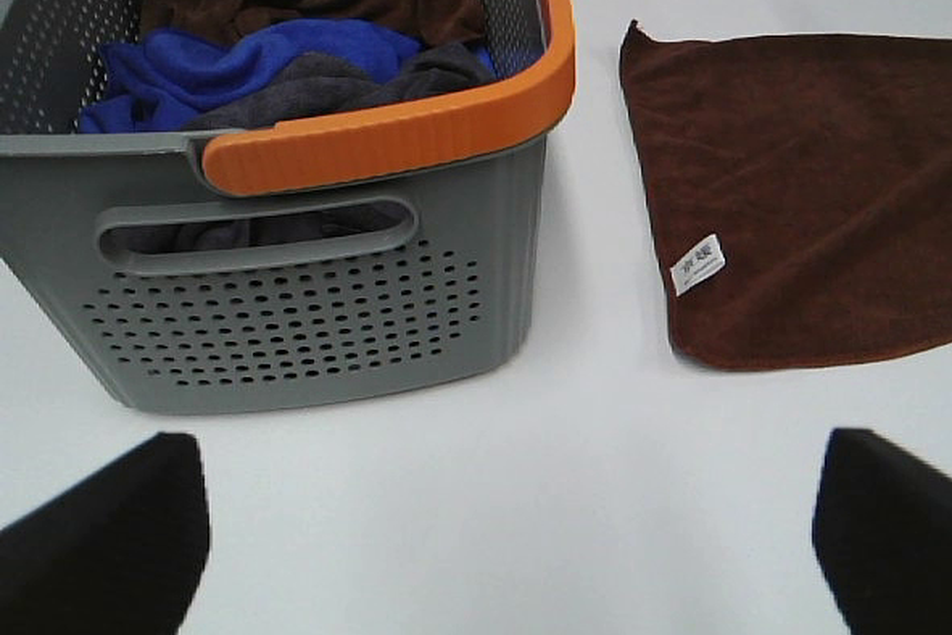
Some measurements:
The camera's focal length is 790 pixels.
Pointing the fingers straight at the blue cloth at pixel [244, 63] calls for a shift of 14.8 cm left and 2.5 cm up.
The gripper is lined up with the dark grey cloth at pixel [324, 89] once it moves 10.3 cm left and 1.1 cm up.
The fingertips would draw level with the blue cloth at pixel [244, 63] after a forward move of 37.3 cm.
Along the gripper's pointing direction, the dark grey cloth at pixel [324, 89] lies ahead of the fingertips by 36.8 cm.
